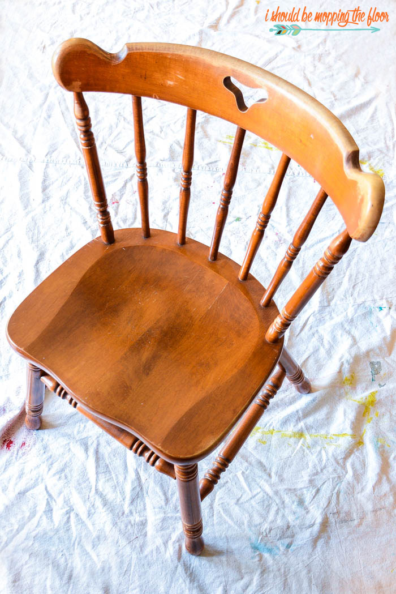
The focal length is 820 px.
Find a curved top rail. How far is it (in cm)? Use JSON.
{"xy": [226, 102], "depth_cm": 118.7}
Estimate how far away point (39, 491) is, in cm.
151.9
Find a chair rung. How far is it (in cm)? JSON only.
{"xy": [114, 431], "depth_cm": 126.2}
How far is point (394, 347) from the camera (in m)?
1.698
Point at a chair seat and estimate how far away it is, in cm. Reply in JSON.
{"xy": [152, 338], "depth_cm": 129.6}
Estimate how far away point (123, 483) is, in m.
1.528
